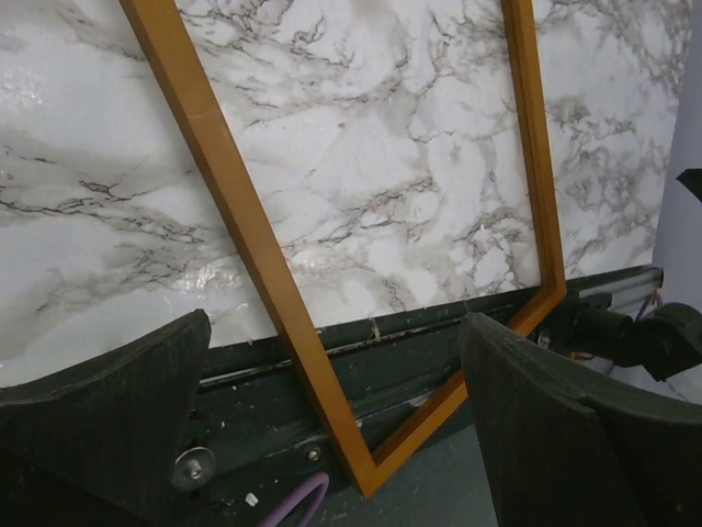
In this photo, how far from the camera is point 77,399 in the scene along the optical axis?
77 millimetres

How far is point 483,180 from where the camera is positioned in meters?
0.42

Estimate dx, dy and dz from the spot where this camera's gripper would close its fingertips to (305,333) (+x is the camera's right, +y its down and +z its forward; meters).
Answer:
(-0.027, 0.025, 0.146)

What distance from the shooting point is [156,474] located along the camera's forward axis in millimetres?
107

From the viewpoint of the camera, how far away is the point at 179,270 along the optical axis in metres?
0.26

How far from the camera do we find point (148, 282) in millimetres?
249

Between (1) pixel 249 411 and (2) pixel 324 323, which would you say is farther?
(2) pixel 324 323

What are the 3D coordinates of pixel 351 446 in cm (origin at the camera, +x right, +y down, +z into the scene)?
(-0.2, 14.1, 34.0)

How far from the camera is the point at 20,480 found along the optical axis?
0.06 meters

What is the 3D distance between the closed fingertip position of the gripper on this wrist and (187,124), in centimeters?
15.2

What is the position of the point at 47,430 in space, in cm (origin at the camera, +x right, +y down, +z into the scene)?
(-5.0, 2.6, 6.9)

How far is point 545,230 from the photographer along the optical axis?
47.9 cm

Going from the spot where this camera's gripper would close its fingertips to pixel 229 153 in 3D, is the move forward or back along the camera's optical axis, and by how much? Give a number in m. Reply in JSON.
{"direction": "forward", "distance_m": 0.093}

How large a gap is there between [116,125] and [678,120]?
0.83 metres

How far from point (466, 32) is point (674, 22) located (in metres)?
0.47

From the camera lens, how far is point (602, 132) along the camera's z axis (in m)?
0.55

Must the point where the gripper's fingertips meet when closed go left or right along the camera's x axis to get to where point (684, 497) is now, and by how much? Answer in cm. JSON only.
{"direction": "right", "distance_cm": 4.8}

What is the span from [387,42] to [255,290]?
20.8 centimetres

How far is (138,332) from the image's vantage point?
25.0 centimetres

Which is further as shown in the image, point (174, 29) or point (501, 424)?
point (174, 29)

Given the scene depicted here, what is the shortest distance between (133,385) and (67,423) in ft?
0.07

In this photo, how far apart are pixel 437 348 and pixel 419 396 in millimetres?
50

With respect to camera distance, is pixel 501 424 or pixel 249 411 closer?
pixel 501 424

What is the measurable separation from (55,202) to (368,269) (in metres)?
0.21

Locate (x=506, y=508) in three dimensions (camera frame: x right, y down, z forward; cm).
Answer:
(3.7, 5.9, 10.4)

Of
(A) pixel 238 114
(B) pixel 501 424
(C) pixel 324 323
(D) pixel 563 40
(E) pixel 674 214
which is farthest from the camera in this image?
(E) pixel 674 214

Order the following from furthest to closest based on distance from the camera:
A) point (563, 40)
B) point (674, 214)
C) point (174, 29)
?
point (674, 214) → point (563, 40) → point (174, 29)
